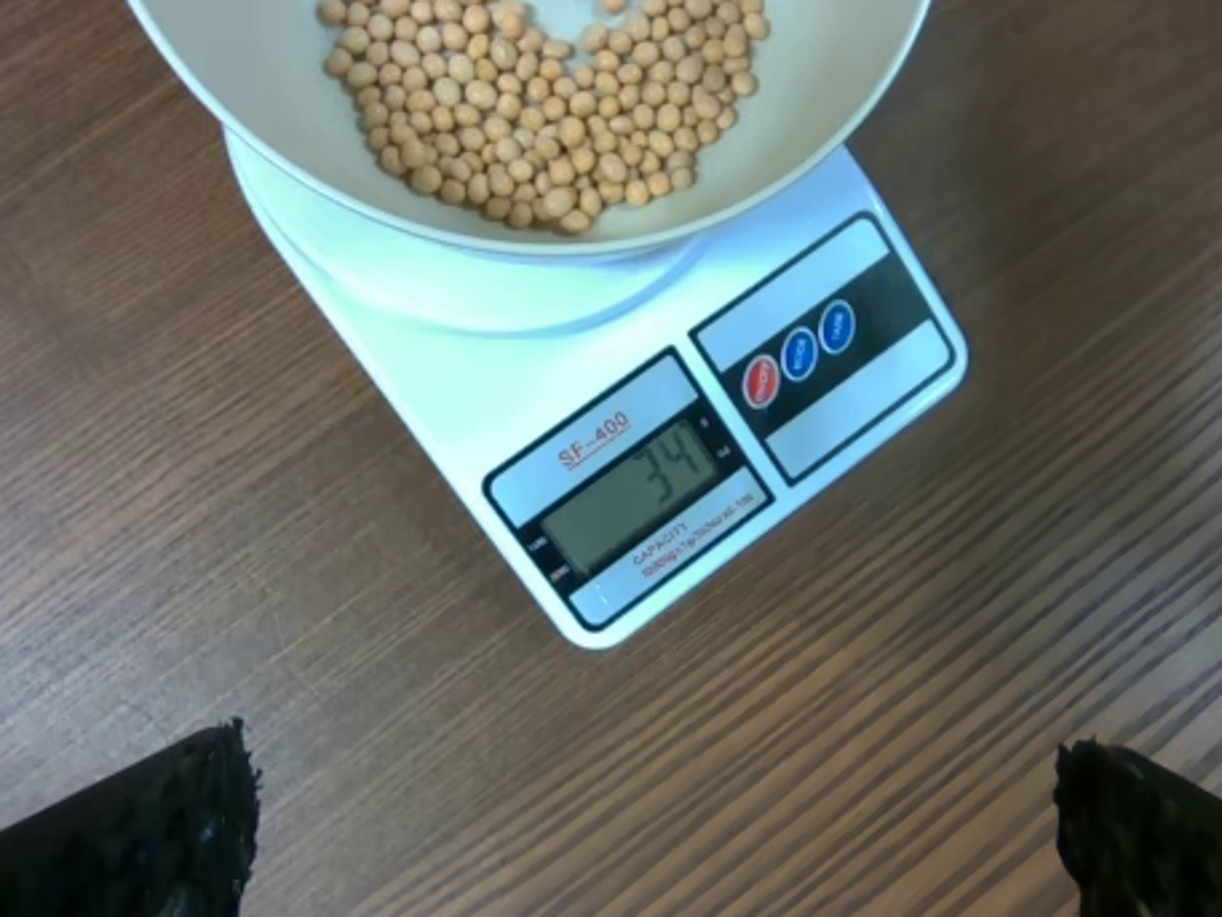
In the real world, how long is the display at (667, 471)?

51 millimeters

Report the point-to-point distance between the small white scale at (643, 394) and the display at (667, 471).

23 millimeters

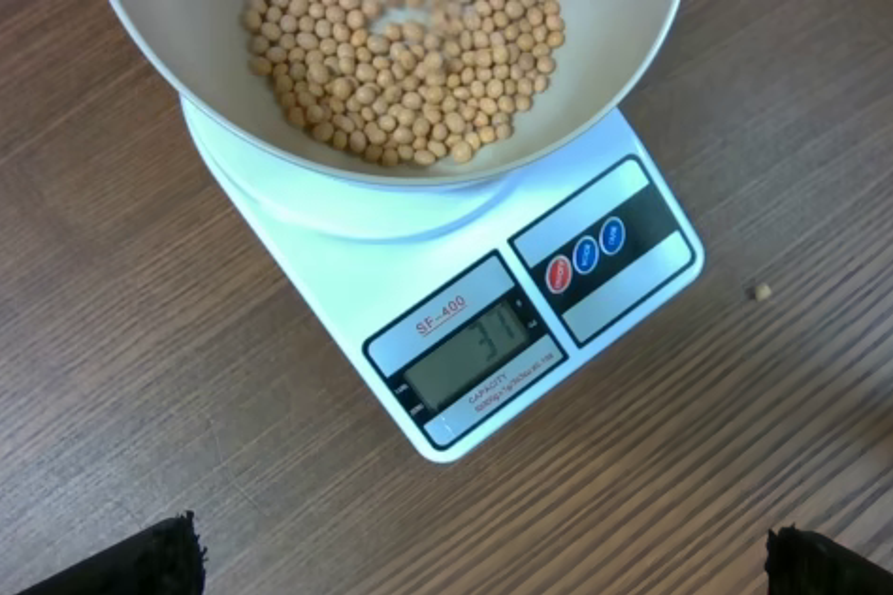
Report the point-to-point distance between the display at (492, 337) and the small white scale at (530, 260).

35 millimeters

